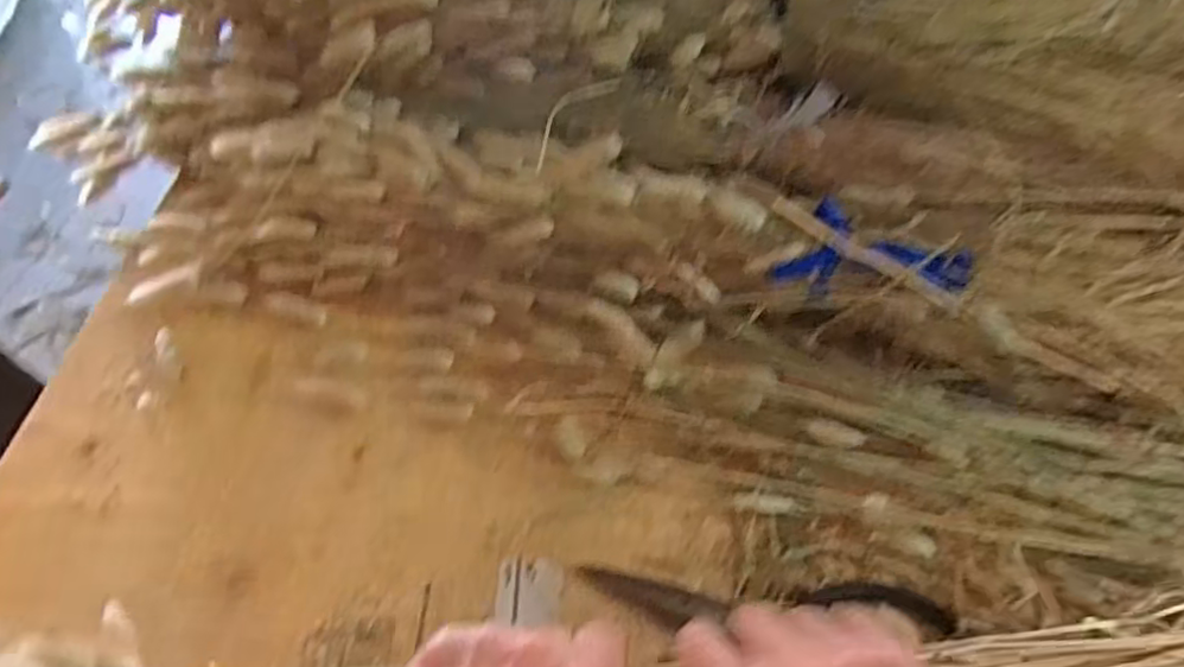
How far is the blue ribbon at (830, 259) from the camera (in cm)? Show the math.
Endpoints: (768, 276), (973, 257)
Physical size ≈ 14.3 cm
Size in the image = √((973 - 768)² + (276 - 257)²) = 206 px
Focal length ≈ 740 px
Depth = focal length · physical size / size in the image = 740 · 14.3 / 206 = 51.4 cm
